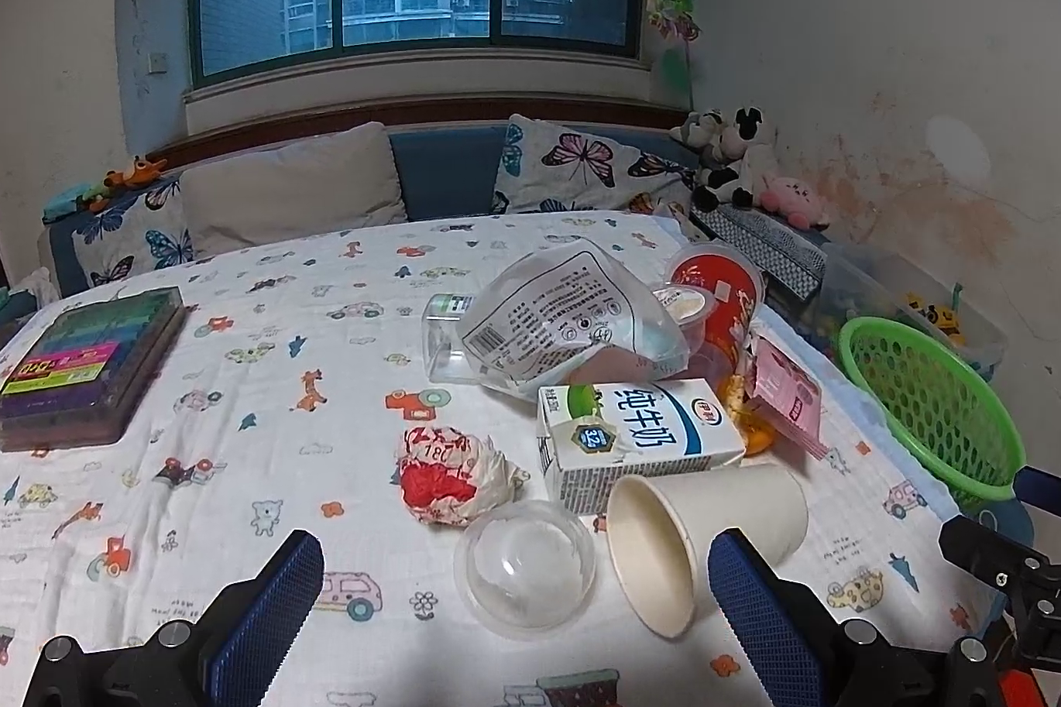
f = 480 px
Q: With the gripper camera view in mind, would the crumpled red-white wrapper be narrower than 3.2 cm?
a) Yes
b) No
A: b)
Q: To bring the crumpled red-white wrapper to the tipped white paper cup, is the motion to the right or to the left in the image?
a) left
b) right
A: b)
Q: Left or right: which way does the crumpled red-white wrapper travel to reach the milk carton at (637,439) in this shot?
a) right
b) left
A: a)
